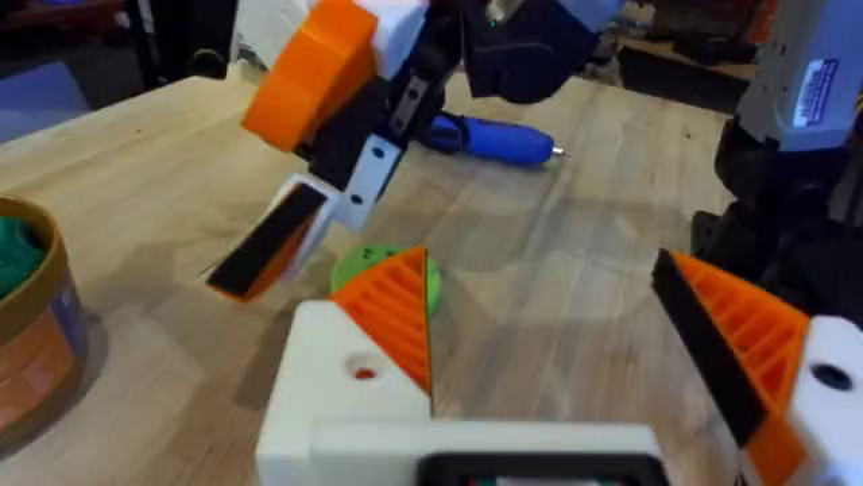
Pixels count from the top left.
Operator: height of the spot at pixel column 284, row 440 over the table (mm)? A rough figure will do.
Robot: 215 mm
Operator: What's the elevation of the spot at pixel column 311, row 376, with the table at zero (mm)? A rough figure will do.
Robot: 214 mm
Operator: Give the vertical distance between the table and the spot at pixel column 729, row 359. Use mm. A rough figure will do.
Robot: 210 mm
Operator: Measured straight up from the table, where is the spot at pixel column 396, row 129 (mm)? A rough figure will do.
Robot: 160 mm
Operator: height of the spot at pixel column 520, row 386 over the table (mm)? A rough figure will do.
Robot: 0 mm
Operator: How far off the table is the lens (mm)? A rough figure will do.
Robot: 284 mm
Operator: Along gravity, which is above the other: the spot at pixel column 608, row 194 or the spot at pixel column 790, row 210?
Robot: the spot at pixel column 790, row 210
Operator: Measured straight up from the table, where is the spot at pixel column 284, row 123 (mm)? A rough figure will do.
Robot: 203 mm
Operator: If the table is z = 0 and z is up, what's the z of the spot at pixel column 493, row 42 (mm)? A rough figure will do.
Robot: 203 mm
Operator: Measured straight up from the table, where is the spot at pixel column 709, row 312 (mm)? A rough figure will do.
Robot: 211 mm
